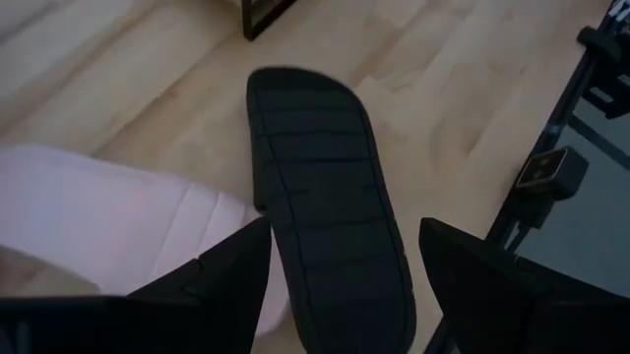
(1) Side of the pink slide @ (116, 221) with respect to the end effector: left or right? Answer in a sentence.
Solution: To reach the pink slide @ (116, 221), the hand has to go left.
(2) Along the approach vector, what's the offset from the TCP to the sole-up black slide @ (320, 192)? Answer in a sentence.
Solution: The approach depth from the fingertips to the sole-up black slide @ (320, 192) is about 11.9 cm.
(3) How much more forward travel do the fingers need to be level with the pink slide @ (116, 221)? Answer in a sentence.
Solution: Projected onto the approach axis, the distance from the fingertips to the pink slide @ (116, 221) comes to 10.6 cm.
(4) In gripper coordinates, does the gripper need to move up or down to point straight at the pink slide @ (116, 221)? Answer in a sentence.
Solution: For pointing at the pink slide @ (116, 221), the required vertical shift in gripper coordinates is down.
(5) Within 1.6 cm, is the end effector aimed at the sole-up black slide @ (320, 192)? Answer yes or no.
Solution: no
